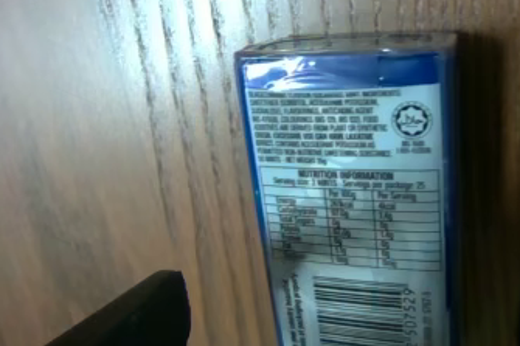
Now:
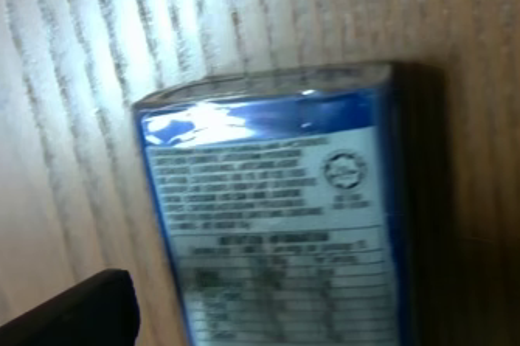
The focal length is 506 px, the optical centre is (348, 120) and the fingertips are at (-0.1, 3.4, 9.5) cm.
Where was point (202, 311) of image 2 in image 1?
[279, 233]
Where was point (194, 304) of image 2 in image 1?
[272, 227]
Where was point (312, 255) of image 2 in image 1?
[377, 191]
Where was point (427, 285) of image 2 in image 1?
[473, 233]
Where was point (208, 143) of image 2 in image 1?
[298, 88]
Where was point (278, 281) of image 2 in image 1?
[346, 211]
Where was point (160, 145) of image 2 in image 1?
[257, 88]
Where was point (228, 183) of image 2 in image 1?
[312, 124]
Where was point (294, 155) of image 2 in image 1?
[370, 104]
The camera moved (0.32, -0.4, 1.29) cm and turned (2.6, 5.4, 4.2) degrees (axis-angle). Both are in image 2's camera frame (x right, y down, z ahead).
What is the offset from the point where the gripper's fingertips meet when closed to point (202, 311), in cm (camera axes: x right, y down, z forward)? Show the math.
Match in image 1: (279, 233)
Lens distortion: small
Corrected for the turn = (279, 233) rotated by (-2.6, -5.4, -4.2) degrees = (238, 266)
Shift in y = 266 - 311 = -45 px
Pixels from centre = 266 - 120 = 146 px
Depth = (focal length * move down - pixels from centre * move ahead) / shift = (506 * (-0.4) - 146 * 1.29) / (-45) = (-202.4 - 188.34) / (-45) = -390.74 / (-45) = 8.7 cm
Right of the camera = (x - centre x) * depth / focal length = (202 - 348) * 8.7 / 506 = -2.5 cm
Down from the camera = (y - centre y) * depth / focal length = (311 - 120) * 8.7 / 506 = 3.3 cm
Offset = (right, down, depth) - fingertips = (-2.5, 3.3, 8.7) - (-0.1, 3.4, 9.5) = (-2.4, -0.1, -0.8) cm
Would the fingertips close on that exact spot? maybe
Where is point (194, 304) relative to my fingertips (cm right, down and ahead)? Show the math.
Match in image 1: (272, 227)
Lens distortion: small
Corrected for the turn = (272, 227) rotated by (-2.6, -5.4, -4.2) degrees = (231, 261)
Shift in y = 261 - 304 = -43 px
Pixels from centre = 261 - 120 = 141 px
Depth = (focal length * move down - pixels from centre * move ahead) / shift = (506 * (-0.4) - 141 * 1.29) / (-43) = (-202.4 - 181.89) / (-43) = -384.29 / (-43) = 8.9 cm
Right of the camera = (x - centre x) * depth / focal length = (194 - 348) * 8.9 / 506 = -2.7 cm
Down from the camera = (y - centre y) * depth / focal length = (304 - 120) * 8.9 / 506 = 3.2 cm
Offset = (right, down, depth) - fingertips = (-2.7, 3.2, 8.9) - (-0.1, 3.4, 9.5) = (-2.6, -0.2, -0.6) cm
Would the fingertips close on that exact spot? maybe
